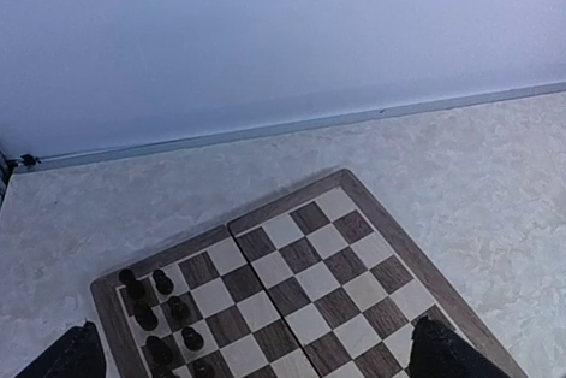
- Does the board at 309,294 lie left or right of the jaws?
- Right.
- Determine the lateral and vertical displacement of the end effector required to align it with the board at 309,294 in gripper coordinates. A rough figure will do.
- Right 5 centimeters, down 19 centimeters.
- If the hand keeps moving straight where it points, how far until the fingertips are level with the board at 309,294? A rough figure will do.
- 19 centimeters.
